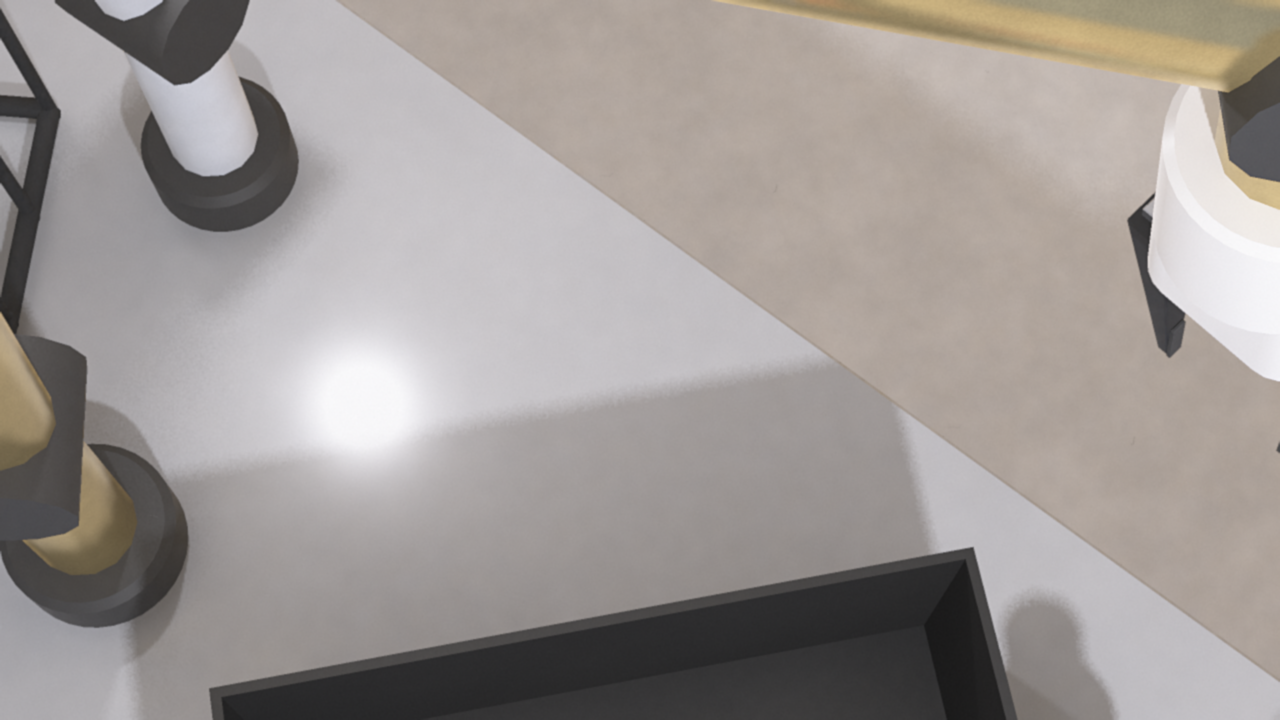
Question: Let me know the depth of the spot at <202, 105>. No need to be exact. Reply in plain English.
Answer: It's about 87 centimeters away.

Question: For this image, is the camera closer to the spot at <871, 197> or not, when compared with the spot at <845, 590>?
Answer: nope

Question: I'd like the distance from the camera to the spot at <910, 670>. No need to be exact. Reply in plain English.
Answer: About 88 centimeters.

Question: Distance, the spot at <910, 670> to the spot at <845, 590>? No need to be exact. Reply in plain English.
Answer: Around 11 centimeters, point to point.

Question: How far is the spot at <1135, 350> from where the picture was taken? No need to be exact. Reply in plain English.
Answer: 164 centimeters or so.

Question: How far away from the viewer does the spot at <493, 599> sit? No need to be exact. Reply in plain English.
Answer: Roughly 90 centimeters from the viewpoint.

